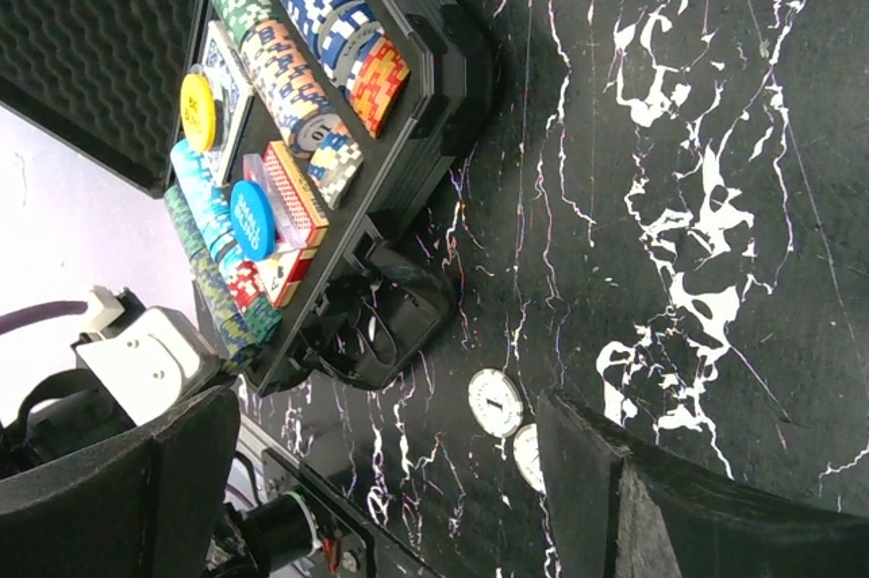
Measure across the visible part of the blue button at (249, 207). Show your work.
Real size: about 4.8 cm
Edges: (243, 180), (262, 259)
Size in the image = sqrt((262 - 243)^2 + (259 - 180)^2) = 81 px
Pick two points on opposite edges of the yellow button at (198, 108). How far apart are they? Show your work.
Real size: about 5.0 cm
Edges: (198, 72), (198, 150)
Size in the image = 150 - 72 = 78 px
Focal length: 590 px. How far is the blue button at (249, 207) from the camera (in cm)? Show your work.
Depth = focal length * real size / size in the image = 590 * 4.8 / 81 = 35.0 cm
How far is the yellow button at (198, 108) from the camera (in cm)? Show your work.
Depth = focal length * real size / size in the image = 590 * 5.0 / 78 = 37.8 cm
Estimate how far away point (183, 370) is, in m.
0.273
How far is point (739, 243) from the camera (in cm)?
21.3
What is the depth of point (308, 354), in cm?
41.3
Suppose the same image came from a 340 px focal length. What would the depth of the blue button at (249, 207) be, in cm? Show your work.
Depth = focal length * real size / size in the image = 340 * 4.8 / 81 = 20.1 cm
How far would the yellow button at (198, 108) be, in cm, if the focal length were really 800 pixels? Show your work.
Depth = focal length * real size / size in the image = 800 * 5.0 / 78 = 51.3 cm
